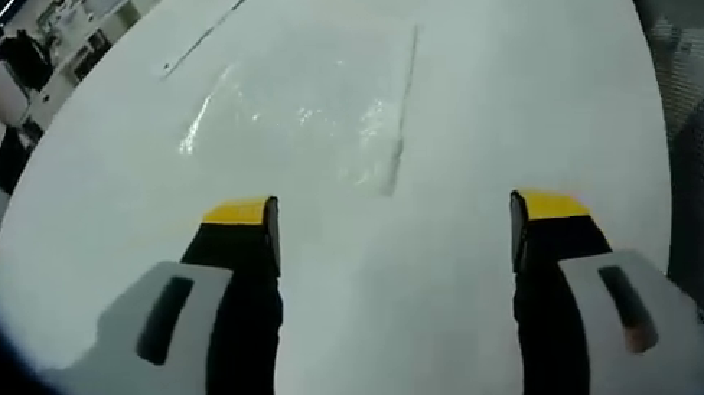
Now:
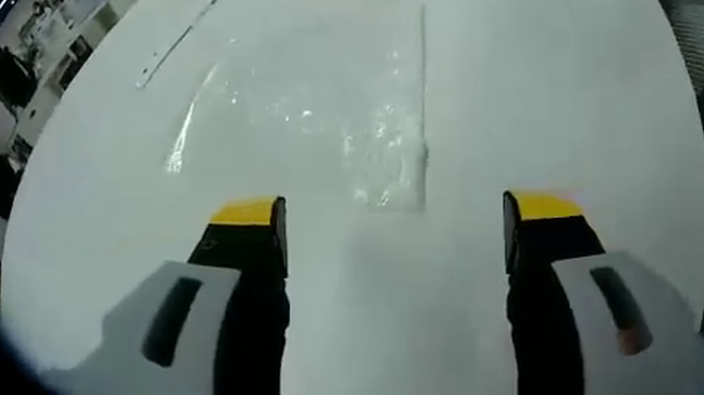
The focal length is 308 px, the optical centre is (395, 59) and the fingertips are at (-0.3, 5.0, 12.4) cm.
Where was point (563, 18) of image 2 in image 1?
[545, 35]
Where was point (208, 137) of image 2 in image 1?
[219, 129]
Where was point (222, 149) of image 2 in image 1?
[232, 139]
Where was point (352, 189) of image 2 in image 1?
[346, 183]
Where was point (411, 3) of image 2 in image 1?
[413, 18]
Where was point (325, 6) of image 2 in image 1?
[335, 18]
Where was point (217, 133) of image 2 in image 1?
[228, 125]
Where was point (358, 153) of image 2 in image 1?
[351, 147]
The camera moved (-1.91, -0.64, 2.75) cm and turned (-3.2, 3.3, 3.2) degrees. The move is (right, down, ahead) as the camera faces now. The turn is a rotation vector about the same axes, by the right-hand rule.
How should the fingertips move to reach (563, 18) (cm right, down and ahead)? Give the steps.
Same point in image 1: (545, 35)
Lens distortion: too large to triangulate
Depth ≈ 21.4 cm
Right of the camera ≈ 13.1 cm
Down from the camera ≈ -3.2 cm
From the fingertips = (right, down, depth) - fingertips = (13.1, -3.2, 21.4) - (-0.3, 5.0, 12.4) = (13.4, -8.2, 9.0) cm
Between the fingers? no
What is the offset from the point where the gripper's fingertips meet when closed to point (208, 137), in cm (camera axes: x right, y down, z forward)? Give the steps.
Same point in image 1: (219, 129)
Lens distortion: too large to triangulate
Depth ≈ 22.4 cm
Right of the camera ≈ -16.1 cm
Down from the camera ≈ 6.8 cm
From the fingertips = (right, down, depth) - fingertips = (-16.1, 6.8, 22.4) - (-0.3, 5.0, 12.4) = (-15.8, 1.8, 10.0) cm
Between the fingers? no
